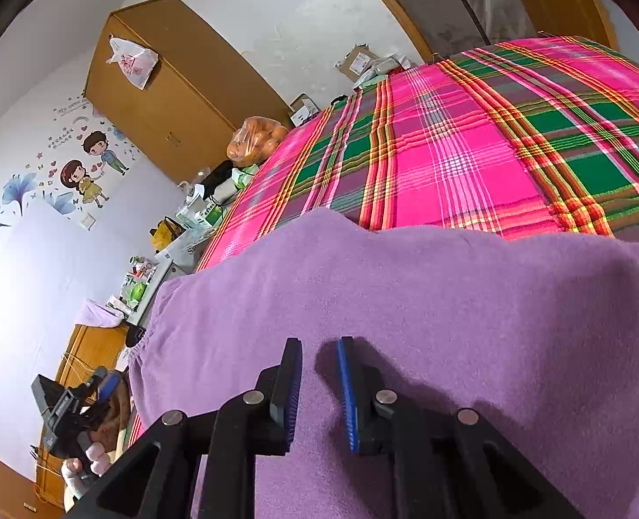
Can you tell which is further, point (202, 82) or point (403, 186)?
point (202, 82)

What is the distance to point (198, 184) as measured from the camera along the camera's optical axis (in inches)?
44.90

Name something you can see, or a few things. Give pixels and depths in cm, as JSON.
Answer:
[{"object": "purple garment", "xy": [411, 301], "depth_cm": 12.0}, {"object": "pink-and-green plaid bedspread", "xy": [476, 153], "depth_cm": 16.5}, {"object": "wardrobe", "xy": [171, 96], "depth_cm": 113.0}]

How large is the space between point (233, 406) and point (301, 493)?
66 millimetres

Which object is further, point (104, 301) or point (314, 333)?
point (104, 301)

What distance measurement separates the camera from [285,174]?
388mm

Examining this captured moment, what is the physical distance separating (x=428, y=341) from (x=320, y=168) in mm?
265

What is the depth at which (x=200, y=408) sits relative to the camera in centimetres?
16.2

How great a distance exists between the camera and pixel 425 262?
126mm

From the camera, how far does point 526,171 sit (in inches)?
4.95

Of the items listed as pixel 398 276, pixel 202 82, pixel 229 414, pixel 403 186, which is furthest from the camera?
pixel 202 82

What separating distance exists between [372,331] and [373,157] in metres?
0.19

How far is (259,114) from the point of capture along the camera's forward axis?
4.686ft

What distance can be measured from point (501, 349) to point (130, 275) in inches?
71.86

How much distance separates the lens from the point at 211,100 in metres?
1.17

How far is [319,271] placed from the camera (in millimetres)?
166

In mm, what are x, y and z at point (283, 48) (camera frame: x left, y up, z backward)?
(225, 1343, -1292)

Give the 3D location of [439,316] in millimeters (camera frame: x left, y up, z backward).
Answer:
(-52, -24, -107)
